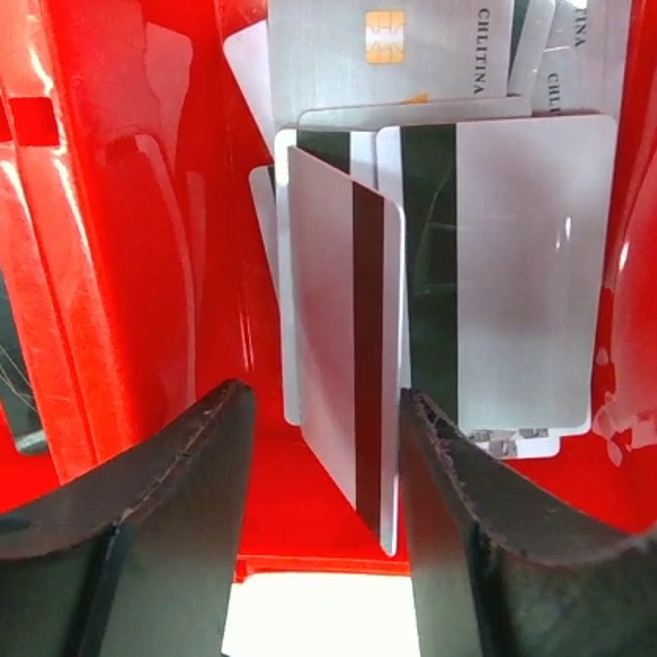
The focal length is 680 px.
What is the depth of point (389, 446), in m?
0.146
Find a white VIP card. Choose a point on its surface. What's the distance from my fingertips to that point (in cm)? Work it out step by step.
Where the fingertips would meet: at (321, 399), depth ≈ 14.9 cm
White VIP card: at (391, 43), depth ≈ 15.1 cm
Ahead = object depth - fingertip depth = 15.1 - 14.9 = 0.2 cm
Right of the fingertips ≈ 1.6 cm
Down from the fingertips ≈ -7.9 cm
Distance = √(ahead² + right² + down²) = √(0.2² + 1.6² + (-7.9)²) = 8.1 cm
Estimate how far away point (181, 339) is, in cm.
15.1
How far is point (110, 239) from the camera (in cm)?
11.2
